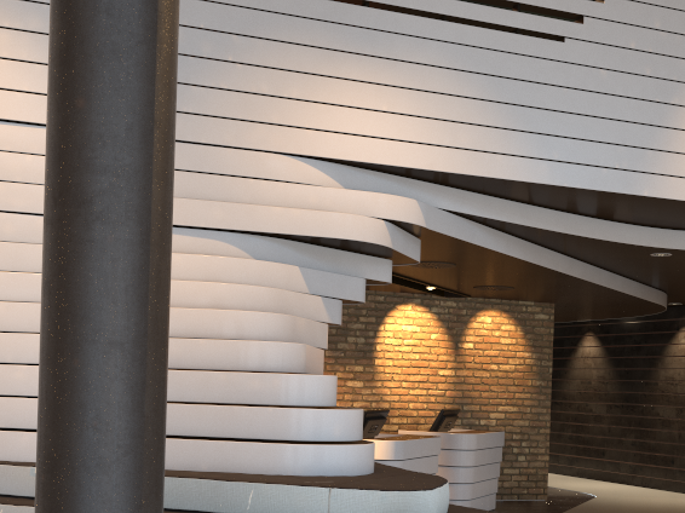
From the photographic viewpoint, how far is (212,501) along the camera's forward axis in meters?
5.03

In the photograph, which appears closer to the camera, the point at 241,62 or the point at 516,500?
the point at 241,62

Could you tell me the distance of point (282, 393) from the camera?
5.64m

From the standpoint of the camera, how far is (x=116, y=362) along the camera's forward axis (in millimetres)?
2952

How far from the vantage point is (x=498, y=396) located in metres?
13.4

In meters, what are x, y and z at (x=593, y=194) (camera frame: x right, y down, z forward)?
(1.89, -0.46, 8.27)

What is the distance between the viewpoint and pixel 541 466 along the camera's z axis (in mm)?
13588

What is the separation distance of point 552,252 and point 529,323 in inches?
149

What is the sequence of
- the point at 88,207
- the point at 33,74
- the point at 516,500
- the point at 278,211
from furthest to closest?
1. the point at 516,500
2. the point at 278,211
3. the point at 33,74
4. the point at 88,207

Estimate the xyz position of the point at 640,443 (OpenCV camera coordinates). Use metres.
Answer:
(4.51, 2.82, 16.10)

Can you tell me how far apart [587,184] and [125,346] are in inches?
223

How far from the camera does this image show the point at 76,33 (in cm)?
306

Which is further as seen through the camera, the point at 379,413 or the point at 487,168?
the point at 379,413

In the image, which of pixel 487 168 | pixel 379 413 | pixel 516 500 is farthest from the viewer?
pixel 516 500

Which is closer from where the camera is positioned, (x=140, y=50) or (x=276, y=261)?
(x=140, y=50)

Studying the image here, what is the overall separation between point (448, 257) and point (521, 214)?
3.19 feet

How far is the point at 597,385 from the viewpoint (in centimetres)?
1718

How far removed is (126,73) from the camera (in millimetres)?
3050

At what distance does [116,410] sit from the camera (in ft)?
9.64

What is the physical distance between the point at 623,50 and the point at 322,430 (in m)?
4.27

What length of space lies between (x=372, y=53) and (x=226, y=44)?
1.02 meters

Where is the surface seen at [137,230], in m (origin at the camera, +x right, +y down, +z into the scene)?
(-0.58, -0.07, 3.02)

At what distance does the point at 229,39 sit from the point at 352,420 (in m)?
2.73
